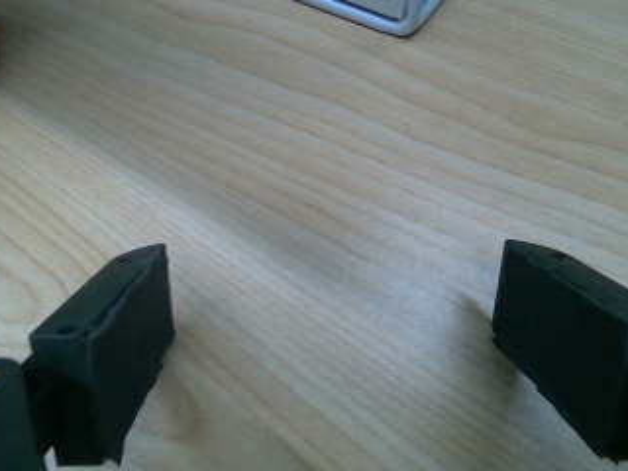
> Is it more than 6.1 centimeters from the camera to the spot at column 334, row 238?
Yep
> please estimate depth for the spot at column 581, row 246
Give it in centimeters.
14.0 centimeters, roughly.
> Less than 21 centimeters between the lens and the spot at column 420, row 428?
Yep
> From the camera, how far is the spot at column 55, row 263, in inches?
I'd estimate 5.1 inches.
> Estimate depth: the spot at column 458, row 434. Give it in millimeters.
It's 111 millimeters away.
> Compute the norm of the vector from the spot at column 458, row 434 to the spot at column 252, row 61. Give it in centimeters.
15.4 centimeters or so.
